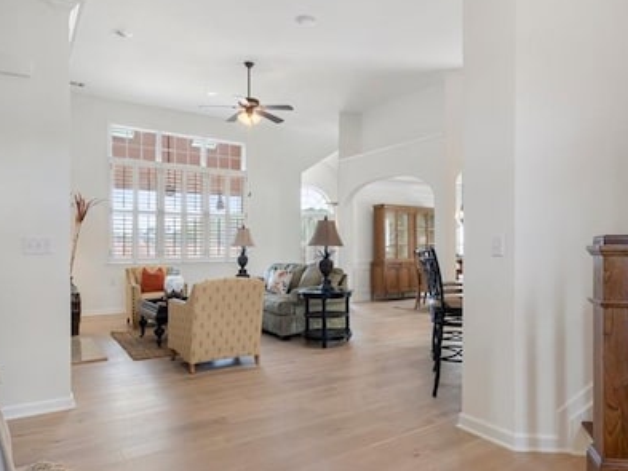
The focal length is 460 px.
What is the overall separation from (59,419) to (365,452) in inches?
81.5

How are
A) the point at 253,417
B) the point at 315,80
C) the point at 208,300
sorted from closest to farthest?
the point at 253,417 → the point at 208,300 → the point at 315,80

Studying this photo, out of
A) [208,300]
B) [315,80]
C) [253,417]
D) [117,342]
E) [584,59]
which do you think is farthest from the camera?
[315,80]

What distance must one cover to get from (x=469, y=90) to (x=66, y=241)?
9.56ft

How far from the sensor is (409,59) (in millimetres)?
6053

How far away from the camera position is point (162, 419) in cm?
319

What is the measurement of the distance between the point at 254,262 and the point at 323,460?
283 inches

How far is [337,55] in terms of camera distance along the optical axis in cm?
595

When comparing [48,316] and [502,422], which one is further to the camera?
[48,316]

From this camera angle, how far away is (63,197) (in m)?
3.52

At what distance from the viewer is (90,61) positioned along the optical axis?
21.6 feet

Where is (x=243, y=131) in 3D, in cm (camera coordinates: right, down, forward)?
(-130, -203, 943)

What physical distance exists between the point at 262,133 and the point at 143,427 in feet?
23.7

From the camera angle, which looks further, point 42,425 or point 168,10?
point 168,10

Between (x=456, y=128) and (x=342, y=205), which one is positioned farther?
(x=342, y=205)

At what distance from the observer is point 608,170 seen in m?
2.32

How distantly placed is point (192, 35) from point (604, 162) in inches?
186

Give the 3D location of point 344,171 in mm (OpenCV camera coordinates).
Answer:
(622, -1196, 8680)

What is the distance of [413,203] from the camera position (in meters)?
9.72

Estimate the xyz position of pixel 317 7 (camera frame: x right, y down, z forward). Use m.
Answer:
(0.07, -2.29, 4.72)

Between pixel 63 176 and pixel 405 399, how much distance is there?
2.87 meters

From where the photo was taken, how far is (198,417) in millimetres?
3177

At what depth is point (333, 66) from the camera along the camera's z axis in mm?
6331
